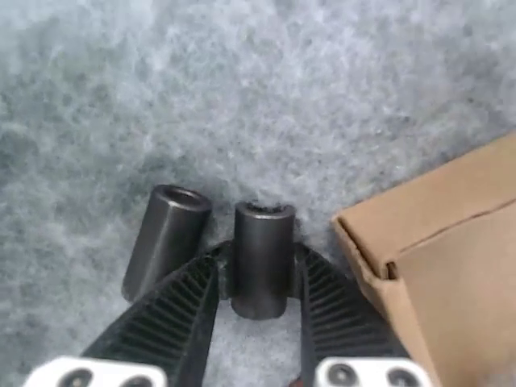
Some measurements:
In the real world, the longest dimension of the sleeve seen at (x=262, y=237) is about 3.8 centimetres.
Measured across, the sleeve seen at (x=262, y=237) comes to 2.1 centimetres.
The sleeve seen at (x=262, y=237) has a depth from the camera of 11.1 centimetres.
